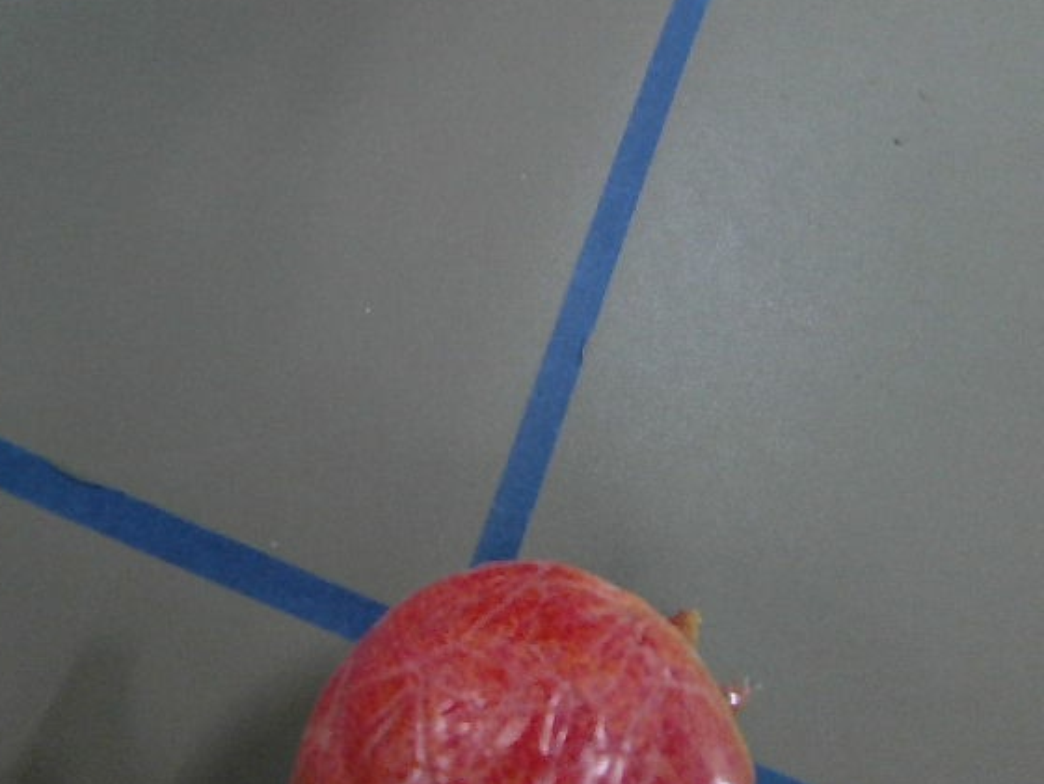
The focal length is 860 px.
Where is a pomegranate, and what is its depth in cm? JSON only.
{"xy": [525, 684], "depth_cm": 13.2}
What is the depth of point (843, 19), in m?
0.271
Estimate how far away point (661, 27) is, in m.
0.258
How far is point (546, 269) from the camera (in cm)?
22.8
